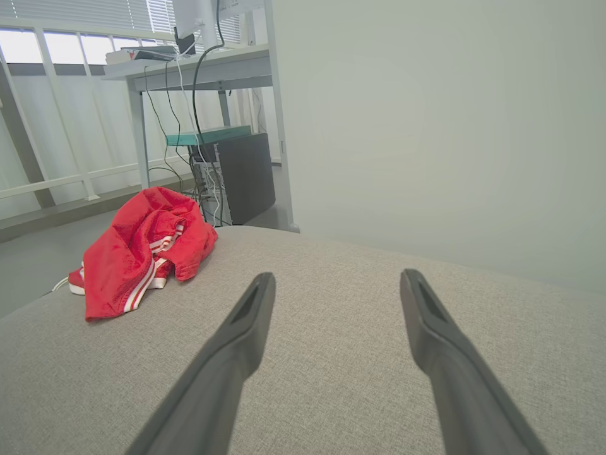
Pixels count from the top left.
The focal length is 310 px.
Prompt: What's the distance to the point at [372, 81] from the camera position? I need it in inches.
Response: Estimated at 29.7 inches.

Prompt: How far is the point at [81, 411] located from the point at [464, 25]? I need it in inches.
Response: Straight line: 32.7 inches.

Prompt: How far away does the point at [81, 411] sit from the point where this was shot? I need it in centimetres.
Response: It's roughly 28.6 centimetres from the lens.

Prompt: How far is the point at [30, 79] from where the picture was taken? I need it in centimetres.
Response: About 214.0 centimetres.

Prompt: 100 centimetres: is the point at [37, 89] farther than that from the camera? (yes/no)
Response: Yes.

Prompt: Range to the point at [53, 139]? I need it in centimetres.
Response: Its depth is about 228.0 centimetres.

